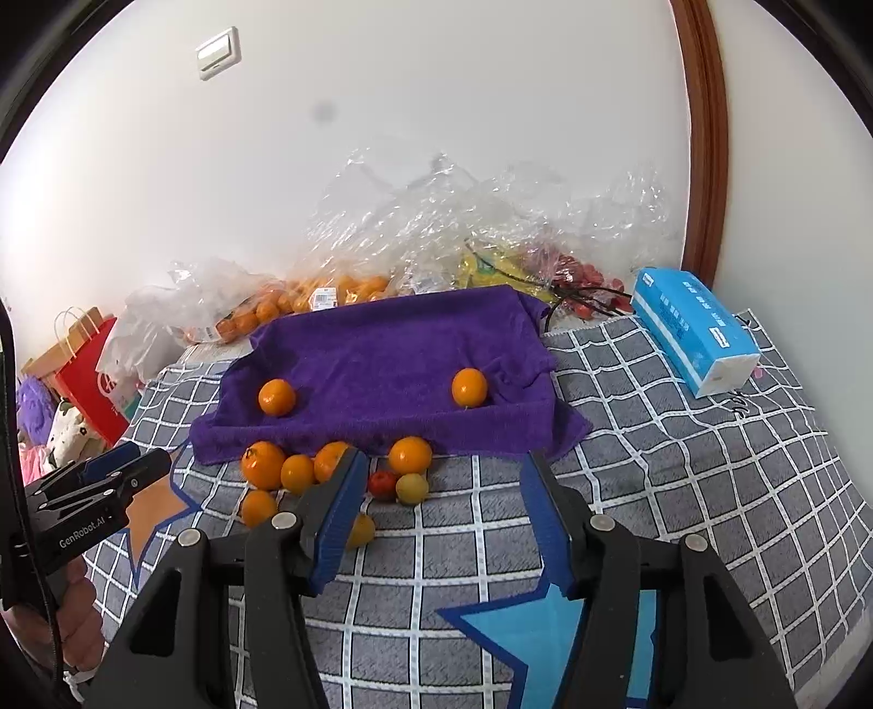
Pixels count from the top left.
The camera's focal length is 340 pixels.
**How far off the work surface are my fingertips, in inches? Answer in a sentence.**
The tips are 4.5 inches up.

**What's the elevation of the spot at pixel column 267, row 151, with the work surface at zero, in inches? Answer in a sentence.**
It's 10.8 inches up.

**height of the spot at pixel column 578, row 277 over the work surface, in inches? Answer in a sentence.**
Its height is 1.4 inches.

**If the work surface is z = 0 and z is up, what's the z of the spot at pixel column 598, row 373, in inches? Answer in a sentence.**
Its height is 0.0 inches.

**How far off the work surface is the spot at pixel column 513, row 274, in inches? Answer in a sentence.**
It's 1.6 inches up.

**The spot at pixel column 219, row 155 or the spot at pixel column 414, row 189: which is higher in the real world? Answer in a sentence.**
The spot at pixel column 219, row 155 is higher.

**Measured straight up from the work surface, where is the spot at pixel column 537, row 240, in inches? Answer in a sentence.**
It's 3.5 inches up.

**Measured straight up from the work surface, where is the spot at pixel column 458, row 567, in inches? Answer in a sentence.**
Its height is 0.0 inches.

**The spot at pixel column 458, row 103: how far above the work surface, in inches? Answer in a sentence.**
Its height is 11.0 inches.

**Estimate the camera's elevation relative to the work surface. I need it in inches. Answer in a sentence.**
It's 8.8 inches up.

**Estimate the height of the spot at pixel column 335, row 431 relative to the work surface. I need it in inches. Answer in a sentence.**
Its height is 1.1 inches.

